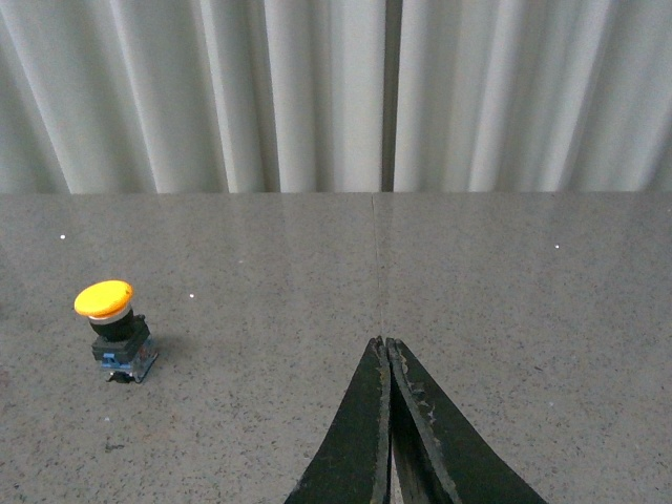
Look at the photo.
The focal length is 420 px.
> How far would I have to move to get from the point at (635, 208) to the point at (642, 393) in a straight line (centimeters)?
37.3 centimeters.
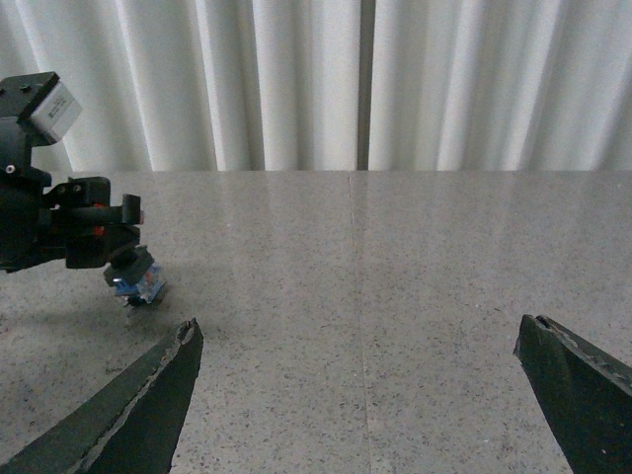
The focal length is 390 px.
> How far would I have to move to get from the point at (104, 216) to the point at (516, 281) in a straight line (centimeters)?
36.9 centimeters.
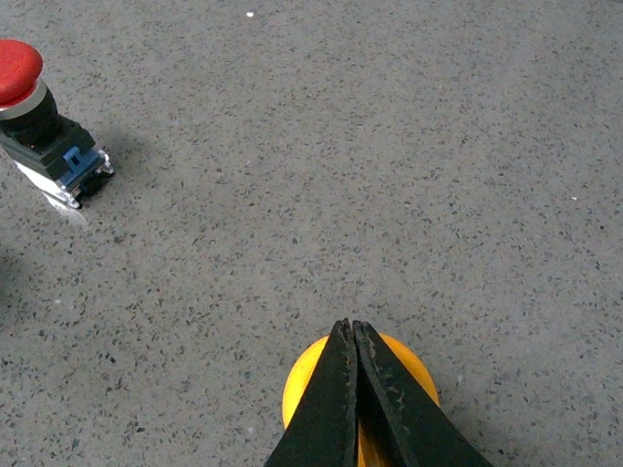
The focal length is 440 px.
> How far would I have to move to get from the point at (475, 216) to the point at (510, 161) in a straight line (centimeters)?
4.6 centimeters.
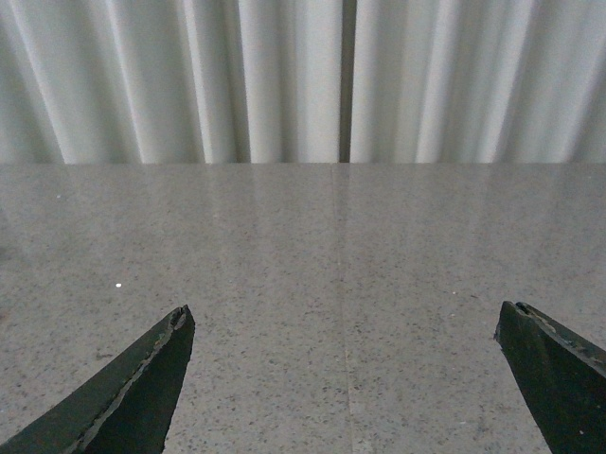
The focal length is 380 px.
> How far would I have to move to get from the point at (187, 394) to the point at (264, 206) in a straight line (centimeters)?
29.5 centimeters.
